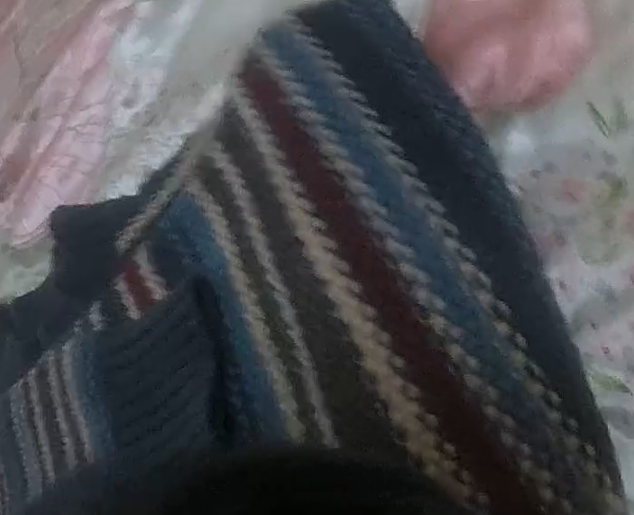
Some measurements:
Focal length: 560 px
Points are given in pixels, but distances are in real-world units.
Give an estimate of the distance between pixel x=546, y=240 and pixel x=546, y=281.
1.4 cm
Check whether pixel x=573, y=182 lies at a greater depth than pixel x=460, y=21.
no
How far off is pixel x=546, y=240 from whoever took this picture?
13.0 cm
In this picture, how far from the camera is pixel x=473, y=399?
11.2 cm
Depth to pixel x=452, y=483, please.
11.0 cm
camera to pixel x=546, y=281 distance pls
12.1 cm
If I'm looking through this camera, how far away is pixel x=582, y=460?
10.1 cm
